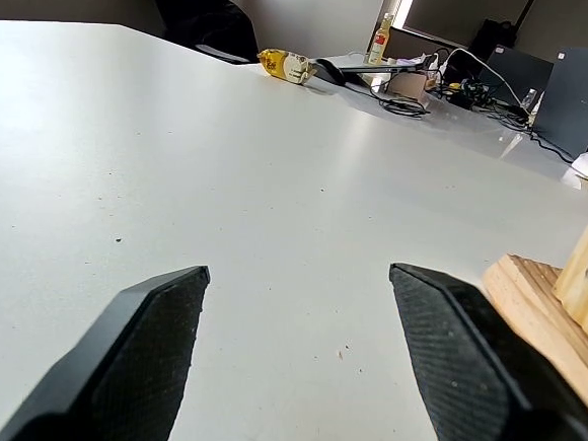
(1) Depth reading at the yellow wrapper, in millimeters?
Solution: About 562 mm.
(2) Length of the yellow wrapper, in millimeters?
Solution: About 106 mm.
